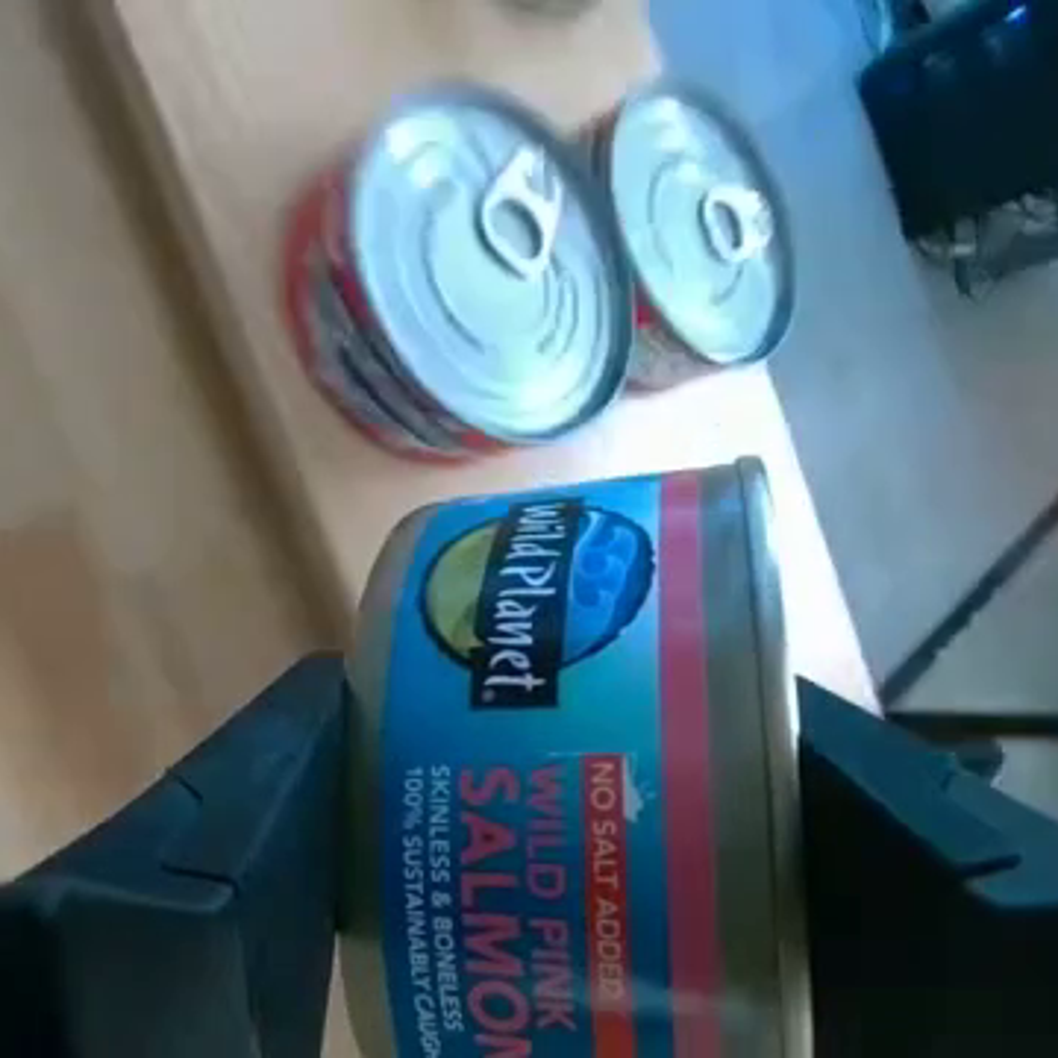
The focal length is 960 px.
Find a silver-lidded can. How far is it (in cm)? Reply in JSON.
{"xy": [454, 268], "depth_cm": 21.0}
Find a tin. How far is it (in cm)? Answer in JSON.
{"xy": [571, 862], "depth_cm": 8.1}
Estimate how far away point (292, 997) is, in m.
0.075
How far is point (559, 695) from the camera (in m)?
0.086
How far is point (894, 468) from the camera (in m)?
2.183
